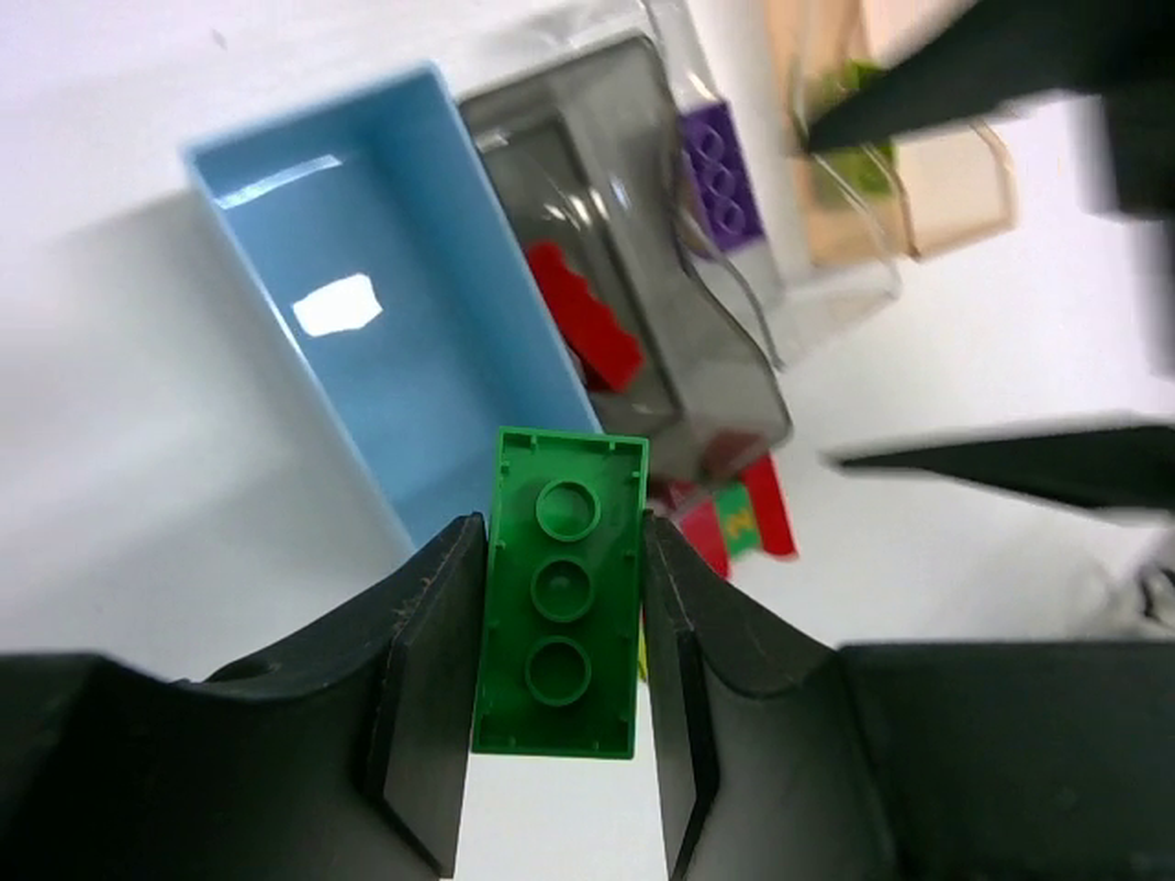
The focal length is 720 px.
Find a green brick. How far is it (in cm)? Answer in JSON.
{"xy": [557, 680], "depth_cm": 13.7}
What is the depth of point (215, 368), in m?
0.248
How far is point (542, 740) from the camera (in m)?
0.135
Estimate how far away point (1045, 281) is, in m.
0.474
